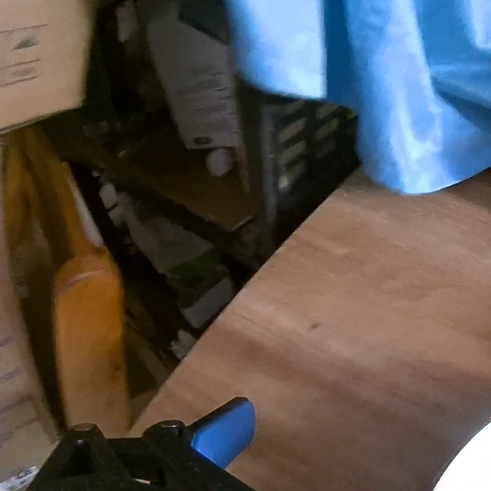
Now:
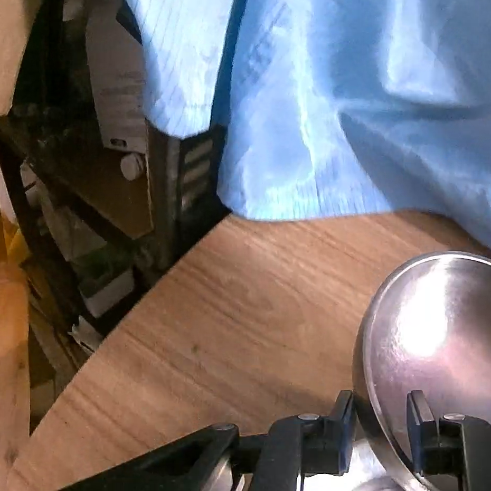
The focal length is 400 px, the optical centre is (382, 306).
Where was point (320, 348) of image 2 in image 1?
[453, 315]
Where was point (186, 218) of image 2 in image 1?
[285, 202]
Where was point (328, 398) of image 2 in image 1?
[467, 365]
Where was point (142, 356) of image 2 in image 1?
[254, 338]
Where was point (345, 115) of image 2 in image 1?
[438, 80]
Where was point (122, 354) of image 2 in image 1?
[233, 338]
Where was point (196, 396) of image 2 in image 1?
[320, 377]
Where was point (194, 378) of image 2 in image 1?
[316, 357]
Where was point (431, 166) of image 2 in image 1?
out of view
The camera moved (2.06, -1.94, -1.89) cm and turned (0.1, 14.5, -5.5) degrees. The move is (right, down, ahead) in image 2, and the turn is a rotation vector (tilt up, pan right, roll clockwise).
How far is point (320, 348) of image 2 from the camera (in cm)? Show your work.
Match in image 1: (453, 315)
Lens distortion: small
With the camera's turn undone = (453, 315) rotated by (-0.1, -14.5, 5.5) degrees = (350, 317)
Disparity in y = 317 - 348 = -31 px
Pixels from centre = 317 - 306 = 11 px
Depth = (focal length * move down - pixels from centre * move ahead) / disparity = (400 * (-1.94) - 11 * (-1.89)) / (-31) = (-776 - (-20.79)) / (-31) = -755.21 / (-31) = 24.4 cm
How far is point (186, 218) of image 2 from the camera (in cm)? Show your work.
Match in image 1: (285, 202)
Lens distortion: too large to triangulate
Estimated depth: about 27.0 cm
